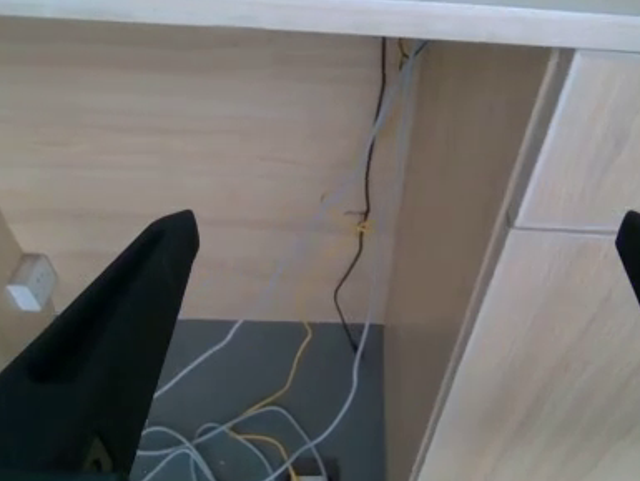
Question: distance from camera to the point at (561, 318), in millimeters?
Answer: about 450 millimeters

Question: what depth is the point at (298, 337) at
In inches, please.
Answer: about 46.9 inches

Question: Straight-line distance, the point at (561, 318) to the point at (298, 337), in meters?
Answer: about 0.796 meters

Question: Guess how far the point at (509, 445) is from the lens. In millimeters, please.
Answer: about 607 millimeters

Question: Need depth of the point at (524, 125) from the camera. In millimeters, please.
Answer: about 320 millimeters

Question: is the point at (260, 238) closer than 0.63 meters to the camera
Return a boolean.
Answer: false

